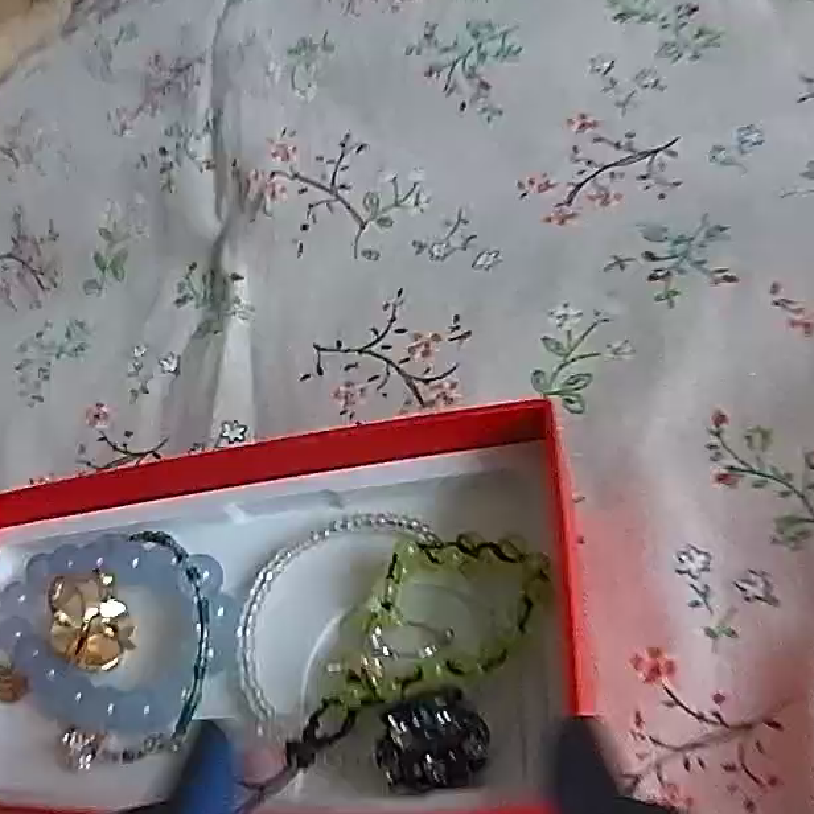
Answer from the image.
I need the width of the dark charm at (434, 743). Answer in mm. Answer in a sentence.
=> A grasp on the dark charm at (434, 743) requires a jaw opening of about 24 mm.
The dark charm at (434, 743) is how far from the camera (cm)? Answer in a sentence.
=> The distance between the lens and the dark charm at (434, 743) is 16 cm.
